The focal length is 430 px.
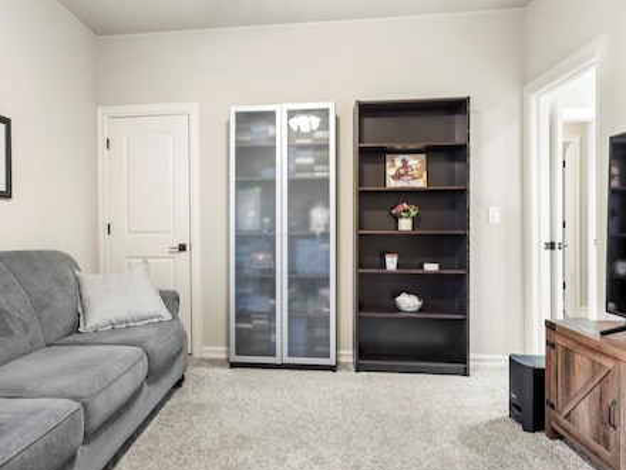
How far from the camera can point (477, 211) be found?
350 centimetres

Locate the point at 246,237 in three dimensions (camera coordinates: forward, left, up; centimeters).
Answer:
(334, 53, -2)

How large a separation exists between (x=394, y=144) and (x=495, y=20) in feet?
4.21

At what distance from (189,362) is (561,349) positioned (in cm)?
250

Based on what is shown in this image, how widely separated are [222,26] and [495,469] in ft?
11.3

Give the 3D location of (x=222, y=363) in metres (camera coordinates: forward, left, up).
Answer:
(3.36, 0.73, -1.03)

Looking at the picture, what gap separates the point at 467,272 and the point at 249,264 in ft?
5.22

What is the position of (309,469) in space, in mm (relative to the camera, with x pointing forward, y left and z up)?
(1888, 24, -1029)

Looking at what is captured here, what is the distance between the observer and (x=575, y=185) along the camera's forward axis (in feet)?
16.5

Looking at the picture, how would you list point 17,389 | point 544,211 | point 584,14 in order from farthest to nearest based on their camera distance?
point 544,211 > point 584,14 > point 17,389

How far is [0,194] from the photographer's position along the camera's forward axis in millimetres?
2301

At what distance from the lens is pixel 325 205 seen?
333 cm

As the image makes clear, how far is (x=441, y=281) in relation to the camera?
3.49 meters

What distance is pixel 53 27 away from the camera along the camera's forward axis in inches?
113

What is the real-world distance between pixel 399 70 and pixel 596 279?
1.99 meters

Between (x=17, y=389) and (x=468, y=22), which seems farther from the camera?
(x=468, y=22)

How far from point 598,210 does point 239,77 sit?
8.61 feet

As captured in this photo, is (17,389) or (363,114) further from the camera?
(363,114)

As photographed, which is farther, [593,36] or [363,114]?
[363,114]

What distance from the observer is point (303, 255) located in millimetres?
3338

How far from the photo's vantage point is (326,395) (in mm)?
2753

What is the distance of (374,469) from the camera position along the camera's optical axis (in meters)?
1.92

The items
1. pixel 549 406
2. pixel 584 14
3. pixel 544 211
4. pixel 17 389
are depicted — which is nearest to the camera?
pixel 17 389
